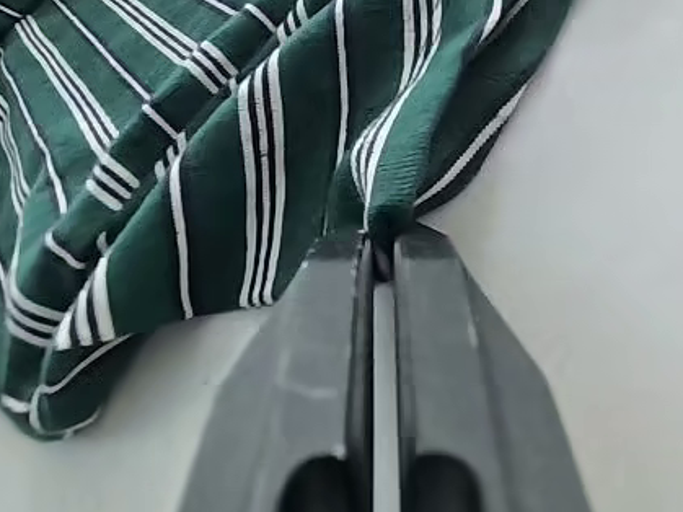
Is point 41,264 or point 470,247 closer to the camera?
point 470,247

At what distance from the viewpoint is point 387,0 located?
0.12m

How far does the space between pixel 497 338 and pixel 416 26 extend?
0.267 feet

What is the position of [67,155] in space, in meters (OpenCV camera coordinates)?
(-0.102, -0.038, 0.189)

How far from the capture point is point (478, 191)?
100 millimetres

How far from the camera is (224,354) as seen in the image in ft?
0.40

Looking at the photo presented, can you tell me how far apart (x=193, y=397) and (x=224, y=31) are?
10.2 cm

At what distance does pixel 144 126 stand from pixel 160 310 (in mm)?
55

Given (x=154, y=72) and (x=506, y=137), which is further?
(x=154, y=72)

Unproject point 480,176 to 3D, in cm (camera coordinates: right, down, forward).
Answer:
(2.7, -1.6, 9.5)

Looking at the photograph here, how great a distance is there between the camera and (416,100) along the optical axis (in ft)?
0.34

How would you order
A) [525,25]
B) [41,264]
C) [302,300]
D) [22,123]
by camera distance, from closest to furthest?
[302,300], [525,25], [41,264], [22,123]

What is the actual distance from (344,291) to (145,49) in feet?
0.53

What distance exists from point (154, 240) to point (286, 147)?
39 millimetres

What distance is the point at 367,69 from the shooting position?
11.7 centimetres

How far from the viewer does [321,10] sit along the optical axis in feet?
0.40

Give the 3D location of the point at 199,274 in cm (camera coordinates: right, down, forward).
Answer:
(-3.6, 0.5, 12.8)

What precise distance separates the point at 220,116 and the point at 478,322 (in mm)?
88

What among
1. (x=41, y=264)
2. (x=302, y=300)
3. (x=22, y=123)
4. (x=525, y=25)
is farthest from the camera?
(x=22, y=123)

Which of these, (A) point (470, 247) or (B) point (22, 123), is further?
(B) point (22, 123)

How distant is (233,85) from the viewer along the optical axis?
0.14 metres

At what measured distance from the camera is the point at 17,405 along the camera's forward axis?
14.8 cm

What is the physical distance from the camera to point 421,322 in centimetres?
6.6
